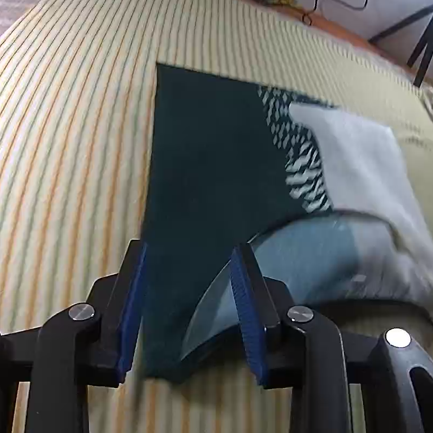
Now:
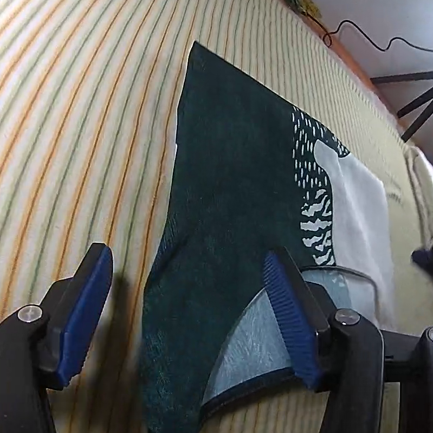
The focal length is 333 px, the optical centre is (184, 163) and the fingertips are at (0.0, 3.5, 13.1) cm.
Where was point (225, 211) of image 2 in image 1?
[202, 184]
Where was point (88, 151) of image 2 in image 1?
[84, 166]
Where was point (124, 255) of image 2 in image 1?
[123, 231]
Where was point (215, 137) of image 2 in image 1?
[187, 129]
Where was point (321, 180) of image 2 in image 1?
[303, 136]
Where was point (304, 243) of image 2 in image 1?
[291, 195]
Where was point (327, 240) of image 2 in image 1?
[319, 187]
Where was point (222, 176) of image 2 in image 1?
[197, 158]
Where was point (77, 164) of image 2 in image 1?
[77, 177]
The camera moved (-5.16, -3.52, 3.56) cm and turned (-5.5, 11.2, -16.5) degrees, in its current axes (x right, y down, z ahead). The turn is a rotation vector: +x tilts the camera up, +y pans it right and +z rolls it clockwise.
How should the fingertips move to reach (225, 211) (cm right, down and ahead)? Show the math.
Match in image 1: (202, 184)
Lens distortion: small
Without the rotation = (202, 184) rotated by (5.5, -11.2, 16.5) degrees = (135, 147)
Shift in x = 135 − 225 = -90 px
Pixels from centre = 135 − 184 = -49 px
Depth = (focal length × move right − pixels from centre × move ahead) ÷ shift = (333 × (-5.16) − (-49) × 3.56) ÷ (-90) = (-1718.28 − (-174.44)) ÷ (-90) = -1543.84 ÷ (-90) = 17.2 cm
Right of the camera = (x − centre x) × depth ÷ focal length = (225 − 184) × 17.2 ÷ 333 = 2.1 cm
Down from the camera = (y − centre y) × depth ÷ focal length = (211 − 163) × 17.2 ÷ 333 = 2.5 cm
Offset = (right, down, depth) − fingertips = (2.1, 2.5, 17.2) − (0.0, 3.5, 13.1) = (2.1, -1.0, 4.1) cm
Is that point where the fingertips would close? no
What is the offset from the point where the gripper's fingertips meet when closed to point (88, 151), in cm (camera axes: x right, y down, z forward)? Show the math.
Match in image 1: (84, 166)
Lens distortion: small
Without the rotation = (84, 166) rotated by (5.5, -11.2, 16.5) degrees = (16, 92)
Shift in x = 16 − 88 = -72 px
Pixels from centre = 16 − 184 = -168 px
Depth = (focal length × move right − pixels from centre × move ahead) ÷ shift = (333 × (-5.16) − (-168) × 3.56) ÷ (-72) = (-1718.28 − (-598.08)) ÷ (-72) = -1120.2 ÷ (-72) = 15.6 cm
Right of the camera = (x − centre x) × depth ÷ focal length = (88 − 184) × 15.6 ÷ 333 = -4.5 cm
Down from the camera = (y − centre y) × depth ÷ focal length = (151 − 163) × 15.6 ÷ 333 = -0.6 cm
Offset = (right, down, depth) − fingertips = (-4.5, -0.6, 15.6) − (0.0, 3.5, 13.1) = (-4.5, -4.1, 2.5) cm
Is that point where the fingertips would close? no
